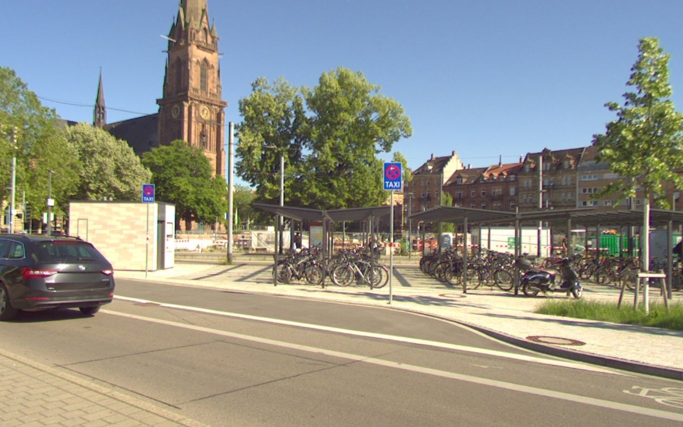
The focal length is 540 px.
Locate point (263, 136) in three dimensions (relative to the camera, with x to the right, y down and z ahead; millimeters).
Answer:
(-9173, -8654, 61794)

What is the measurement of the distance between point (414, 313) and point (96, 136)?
7047 centimetres

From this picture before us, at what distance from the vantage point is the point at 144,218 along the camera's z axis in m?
21.4

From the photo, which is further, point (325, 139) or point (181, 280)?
point (325, 139)

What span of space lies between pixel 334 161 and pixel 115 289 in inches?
2006

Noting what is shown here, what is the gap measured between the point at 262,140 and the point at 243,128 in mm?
4390

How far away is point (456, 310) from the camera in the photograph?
1193cm

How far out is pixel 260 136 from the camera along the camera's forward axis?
200 ft

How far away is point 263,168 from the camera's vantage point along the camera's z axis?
6110cm

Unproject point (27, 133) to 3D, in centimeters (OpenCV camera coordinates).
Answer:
(-3587, -891, 5800)

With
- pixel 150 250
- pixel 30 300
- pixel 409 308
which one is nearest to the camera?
pixel 30 300

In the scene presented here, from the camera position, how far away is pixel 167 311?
1095 centimetres

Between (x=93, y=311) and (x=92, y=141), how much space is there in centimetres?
6717

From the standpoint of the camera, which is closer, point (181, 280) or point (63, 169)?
point (181, 280)

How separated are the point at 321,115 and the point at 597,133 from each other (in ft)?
172

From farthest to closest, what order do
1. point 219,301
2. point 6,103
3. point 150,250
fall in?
point 6,103 > point 150,250 > point 219,301

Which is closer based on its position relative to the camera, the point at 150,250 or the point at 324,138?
the point at 150,250

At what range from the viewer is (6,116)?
59.4 metres

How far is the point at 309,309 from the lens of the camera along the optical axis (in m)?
11.5

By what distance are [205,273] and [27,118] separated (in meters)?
50.8

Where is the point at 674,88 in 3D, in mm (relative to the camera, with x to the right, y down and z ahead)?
(7044, -2593, 12242)

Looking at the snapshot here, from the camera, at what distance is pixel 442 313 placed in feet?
36.1

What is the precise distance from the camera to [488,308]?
13133 millimetres
